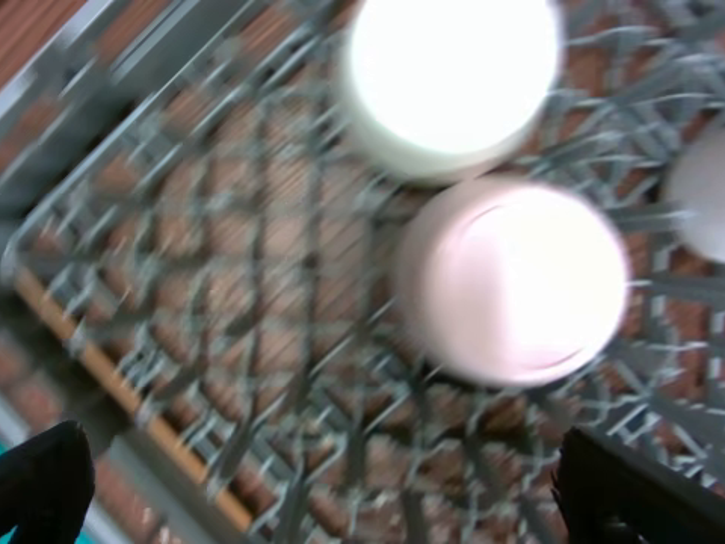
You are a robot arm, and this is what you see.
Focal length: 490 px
From where this photo was taken, how far away is the dish rack located at (224, 287), in cm?
Answer: 33.0 cm
Can you tell if the surface at (601, 327) is more than 40 cm away from the camera? (Y/N)
Answer: N
Which is the more faraway one, the surface at (209, 386) or the surface at (3, 361)?
Answer: The surface at (209, 386)
Say the depth of the surface at (191, 160). [cm]
Answer: 32.3 cm
How far does the camera sit from the surface at (188, 95), in cm?
Answer: 31.5 cm
The surface at (23, 374): more than 17 cm from the lens or not? (Y/N)
Answer: Y
distance from camera to the surface at (142, 355), in cm?
Answer: 32.4 cm
What's the 3D distance the dish rack located at (224, 287) to the surface at (23, 374), in cm?
Answer: 12.8 cm
